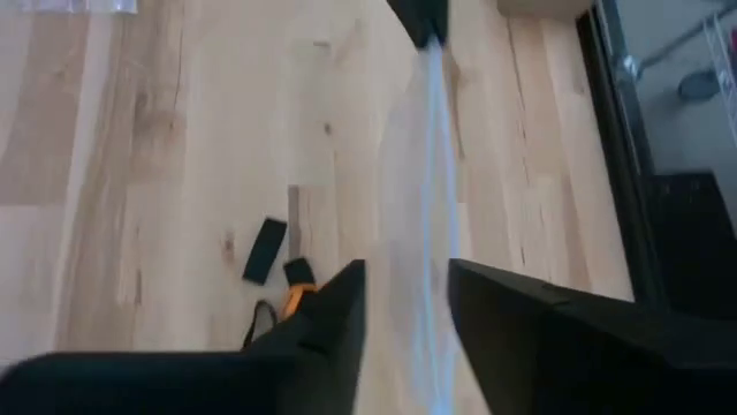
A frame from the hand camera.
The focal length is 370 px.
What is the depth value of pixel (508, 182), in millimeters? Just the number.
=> 394
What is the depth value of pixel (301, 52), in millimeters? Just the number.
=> 376
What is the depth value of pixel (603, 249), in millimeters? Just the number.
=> 402
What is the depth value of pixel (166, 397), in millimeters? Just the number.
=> 35
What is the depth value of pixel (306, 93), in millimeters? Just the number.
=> 367
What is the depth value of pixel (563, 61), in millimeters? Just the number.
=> 451
